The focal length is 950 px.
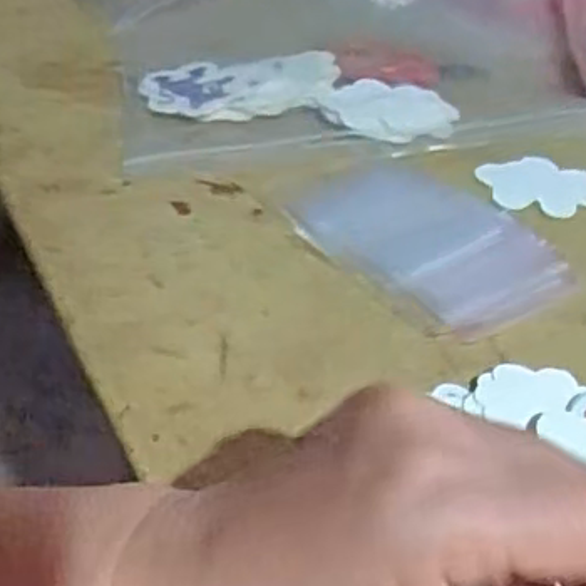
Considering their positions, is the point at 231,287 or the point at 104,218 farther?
the point at 104,218

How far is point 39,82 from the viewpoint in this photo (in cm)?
59.9

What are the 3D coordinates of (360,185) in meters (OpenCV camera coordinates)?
(0.035, -0.055, 0.486)

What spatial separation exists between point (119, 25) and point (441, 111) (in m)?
0.244

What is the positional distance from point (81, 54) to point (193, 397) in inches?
13.23

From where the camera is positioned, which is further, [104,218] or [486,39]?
[486,39]

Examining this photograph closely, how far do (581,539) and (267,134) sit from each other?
14.91 inches

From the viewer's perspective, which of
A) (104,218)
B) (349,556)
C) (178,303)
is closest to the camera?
(349,556)

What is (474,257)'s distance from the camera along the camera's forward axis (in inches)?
16.86

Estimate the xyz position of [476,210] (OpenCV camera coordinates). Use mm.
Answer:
(91, -41, 466)

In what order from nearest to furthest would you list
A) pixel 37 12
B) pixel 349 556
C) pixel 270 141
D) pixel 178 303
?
pixel 349 556 → pixel 178 303 → pixel 270 141 → pixel 37 12

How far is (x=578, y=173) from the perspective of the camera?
490 millimetres

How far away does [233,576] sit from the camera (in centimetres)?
20.0

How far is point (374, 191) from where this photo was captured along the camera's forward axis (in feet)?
1.578

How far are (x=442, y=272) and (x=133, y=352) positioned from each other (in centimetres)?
14.0

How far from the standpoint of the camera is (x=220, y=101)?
546mm

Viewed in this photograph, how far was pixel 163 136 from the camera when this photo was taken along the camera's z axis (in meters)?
0.532

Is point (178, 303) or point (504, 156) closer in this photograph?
point (178, 303)

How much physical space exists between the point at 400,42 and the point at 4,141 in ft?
0.831

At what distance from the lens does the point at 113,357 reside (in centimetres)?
39.1

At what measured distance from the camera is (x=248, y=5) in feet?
2.164

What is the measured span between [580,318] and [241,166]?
19.7 cm

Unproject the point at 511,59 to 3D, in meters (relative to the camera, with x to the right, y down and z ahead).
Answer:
(0.140, -0.149, 0.602)
